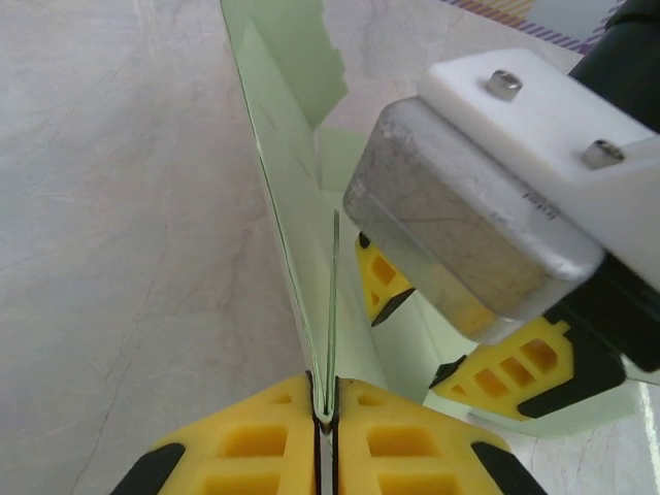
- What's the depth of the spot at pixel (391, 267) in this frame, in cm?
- Roughly 16.4 cm
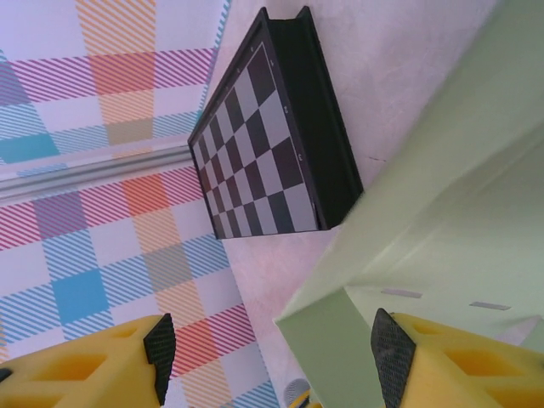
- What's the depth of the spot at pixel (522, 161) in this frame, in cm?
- Roughly 15.7 cm
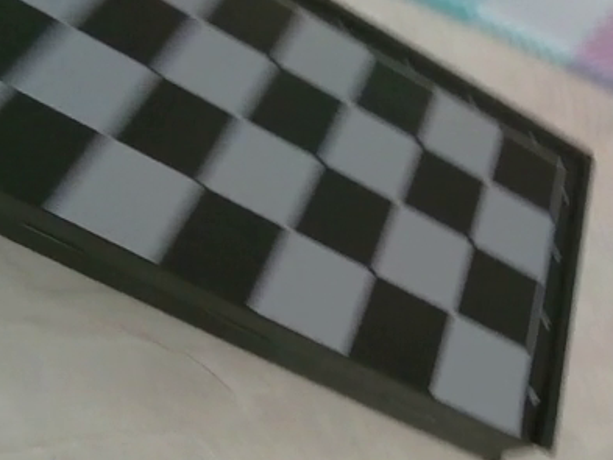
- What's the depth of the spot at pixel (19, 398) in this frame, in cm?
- Roughly 23.2 cm
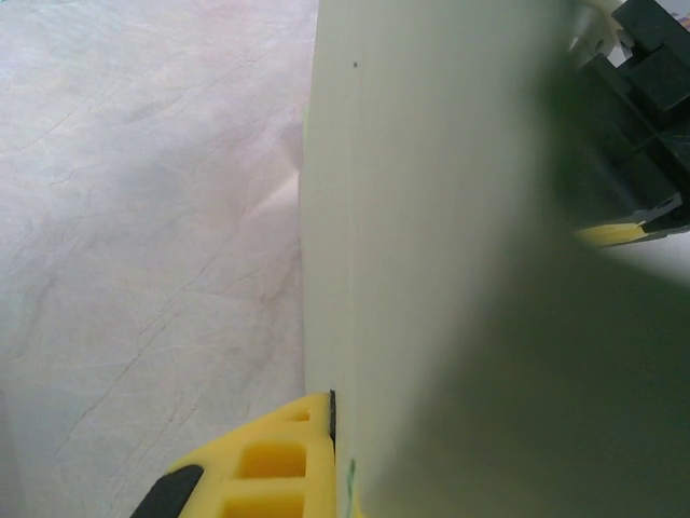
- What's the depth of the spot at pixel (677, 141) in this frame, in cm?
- Roughly 14.0 cm
